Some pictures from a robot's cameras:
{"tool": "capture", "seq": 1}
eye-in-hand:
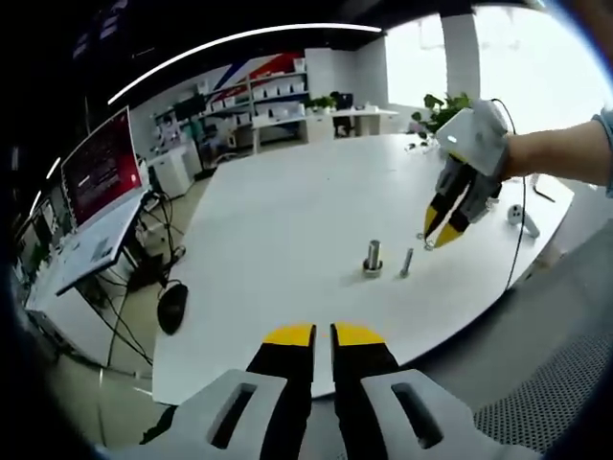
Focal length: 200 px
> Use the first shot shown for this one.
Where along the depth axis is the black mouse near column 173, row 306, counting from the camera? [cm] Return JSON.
{"answer_cm": 29.1}
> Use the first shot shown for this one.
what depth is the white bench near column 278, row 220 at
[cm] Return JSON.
{"answer_cm": 51.2}
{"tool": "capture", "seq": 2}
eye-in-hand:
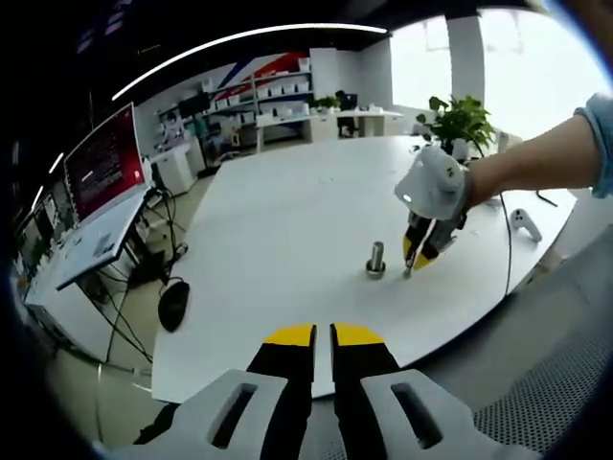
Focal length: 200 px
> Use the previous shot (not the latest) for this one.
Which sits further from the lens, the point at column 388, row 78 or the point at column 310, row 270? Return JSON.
{"answer": "point at column 388, row 78"}
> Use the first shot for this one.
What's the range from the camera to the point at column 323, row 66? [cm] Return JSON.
{"answer_cm": 404.4}
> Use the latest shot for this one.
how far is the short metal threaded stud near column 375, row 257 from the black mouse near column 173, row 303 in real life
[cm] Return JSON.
{"answer_cm": 37.8}
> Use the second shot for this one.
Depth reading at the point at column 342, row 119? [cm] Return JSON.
{"answer_cm": 383.0}
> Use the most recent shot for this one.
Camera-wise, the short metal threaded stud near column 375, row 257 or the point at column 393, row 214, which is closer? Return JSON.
{"answer": "short metal threaded stud near column 375, row 257"}
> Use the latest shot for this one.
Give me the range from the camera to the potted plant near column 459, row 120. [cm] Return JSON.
{"answer_cm": 66.7}
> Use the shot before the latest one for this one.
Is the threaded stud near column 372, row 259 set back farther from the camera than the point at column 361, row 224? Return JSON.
{"answer": false}
